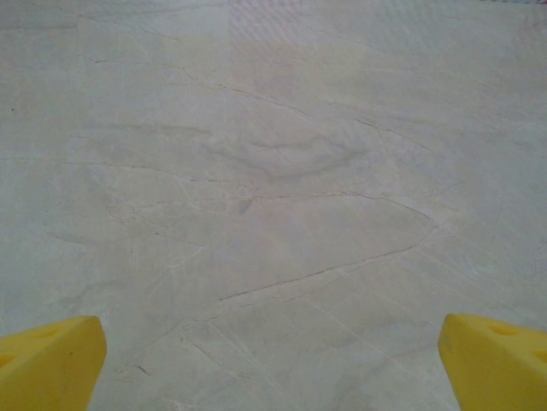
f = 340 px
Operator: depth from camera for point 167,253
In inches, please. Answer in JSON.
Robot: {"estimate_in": 6}
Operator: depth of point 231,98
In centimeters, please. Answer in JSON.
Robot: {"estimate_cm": 23}
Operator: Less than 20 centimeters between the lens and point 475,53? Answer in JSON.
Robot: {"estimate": false}
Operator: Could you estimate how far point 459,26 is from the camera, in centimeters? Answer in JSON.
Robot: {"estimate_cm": 31}
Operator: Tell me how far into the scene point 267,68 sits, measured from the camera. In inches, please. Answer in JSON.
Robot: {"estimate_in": 10}
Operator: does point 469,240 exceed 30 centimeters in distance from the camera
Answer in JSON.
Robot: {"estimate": false}
